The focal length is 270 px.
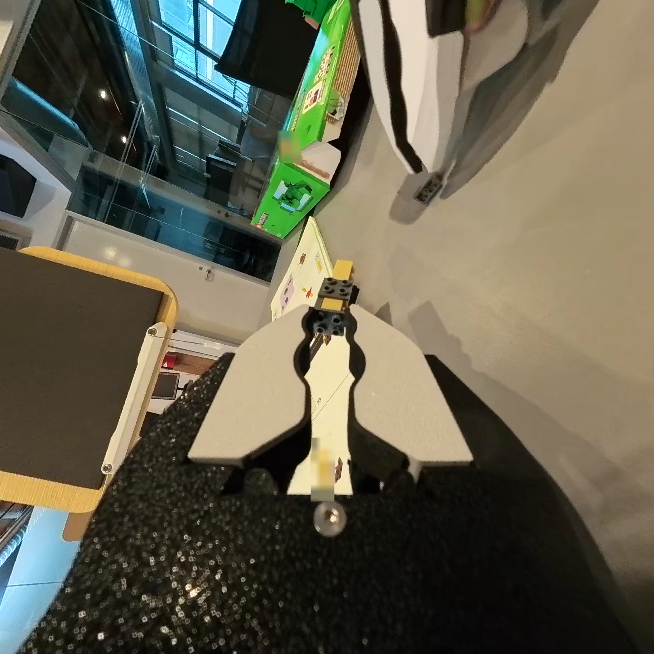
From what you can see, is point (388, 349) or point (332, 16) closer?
point (388, 349)

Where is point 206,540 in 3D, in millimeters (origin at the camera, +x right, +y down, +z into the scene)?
(-21, 36, 47)

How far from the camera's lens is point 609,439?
77 millimetres

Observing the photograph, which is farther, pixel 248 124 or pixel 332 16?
pixel 248 124

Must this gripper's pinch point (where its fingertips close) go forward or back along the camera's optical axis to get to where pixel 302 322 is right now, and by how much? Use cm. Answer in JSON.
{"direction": "back", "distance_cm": 3.2}

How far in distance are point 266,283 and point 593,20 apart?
390.8cm

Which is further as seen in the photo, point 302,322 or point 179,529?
point 302,322

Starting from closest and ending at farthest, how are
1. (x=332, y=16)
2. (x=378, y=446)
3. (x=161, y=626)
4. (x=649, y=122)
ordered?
(x=161, y=626) < (x=378, y=446) < (x=649, y=122) < (x=332, y=16)

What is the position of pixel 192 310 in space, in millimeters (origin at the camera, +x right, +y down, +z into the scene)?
(-1743, -214, 3550)

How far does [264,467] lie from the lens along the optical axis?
66 millimetres

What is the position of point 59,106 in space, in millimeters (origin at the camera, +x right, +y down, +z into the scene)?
(-3028, -2499, 3109)

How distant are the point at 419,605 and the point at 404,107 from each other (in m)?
0.210

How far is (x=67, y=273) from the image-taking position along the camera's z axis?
0.390m

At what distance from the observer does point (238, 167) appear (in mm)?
3772

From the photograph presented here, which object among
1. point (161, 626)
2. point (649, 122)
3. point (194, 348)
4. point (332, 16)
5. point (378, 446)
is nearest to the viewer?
point (161, 626)

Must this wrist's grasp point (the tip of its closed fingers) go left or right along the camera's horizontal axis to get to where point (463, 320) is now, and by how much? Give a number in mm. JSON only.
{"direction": "right", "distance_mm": 65}

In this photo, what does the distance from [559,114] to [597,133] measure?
24mm

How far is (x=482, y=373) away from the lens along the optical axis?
116 mm

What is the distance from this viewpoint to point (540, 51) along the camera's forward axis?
0.135 m

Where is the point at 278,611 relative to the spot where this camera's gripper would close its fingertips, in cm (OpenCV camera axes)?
(-0.7, 5.0, -10.4)

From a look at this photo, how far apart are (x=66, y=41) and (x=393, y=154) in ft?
16.392

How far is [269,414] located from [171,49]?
6244mm

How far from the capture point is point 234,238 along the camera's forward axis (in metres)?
3.836

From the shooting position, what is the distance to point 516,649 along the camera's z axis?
0.037m

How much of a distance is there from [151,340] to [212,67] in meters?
5.905

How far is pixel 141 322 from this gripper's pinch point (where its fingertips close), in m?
0.369

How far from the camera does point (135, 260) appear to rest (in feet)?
10.754
